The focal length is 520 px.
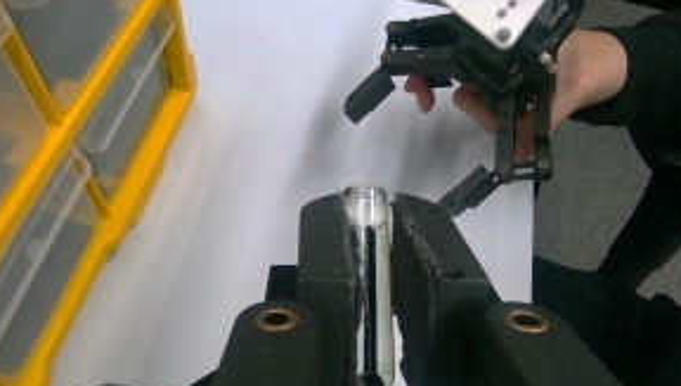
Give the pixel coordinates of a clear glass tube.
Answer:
[367,278]

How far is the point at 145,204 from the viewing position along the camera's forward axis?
0.37 m

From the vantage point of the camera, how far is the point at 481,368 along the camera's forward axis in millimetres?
72

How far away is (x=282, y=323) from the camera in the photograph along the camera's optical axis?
7.2 centimetres

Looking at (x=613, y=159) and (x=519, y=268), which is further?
(x=613, y=159)

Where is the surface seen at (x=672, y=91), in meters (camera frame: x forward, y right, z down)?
(0.361, 0.229, -0.070)

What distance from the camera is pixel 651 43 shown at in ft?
1.17

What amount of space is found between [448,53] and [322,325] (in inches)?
11.56

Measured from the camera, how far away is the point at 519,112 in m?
0.32

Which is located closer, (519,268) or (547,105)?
(547,105)

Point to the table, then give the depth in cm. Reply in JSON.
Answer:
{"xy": [414, 140], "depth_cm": 43.9}

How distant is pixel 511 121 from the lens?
1.027 ft

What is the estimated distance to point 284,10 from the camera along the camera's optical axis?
503 millimetres

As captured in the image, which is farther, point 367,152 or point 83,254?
point 367,152

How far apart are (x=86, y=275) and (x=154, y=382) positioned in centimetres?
8.0

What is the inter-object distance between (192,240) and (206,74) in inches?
6.35

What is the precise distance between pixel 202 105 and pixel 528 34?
264mm

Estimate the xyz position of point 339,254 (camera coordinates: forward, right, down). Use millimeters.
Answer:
(84, 0, 10)

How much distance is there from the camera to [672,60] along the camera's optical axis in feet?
1.17
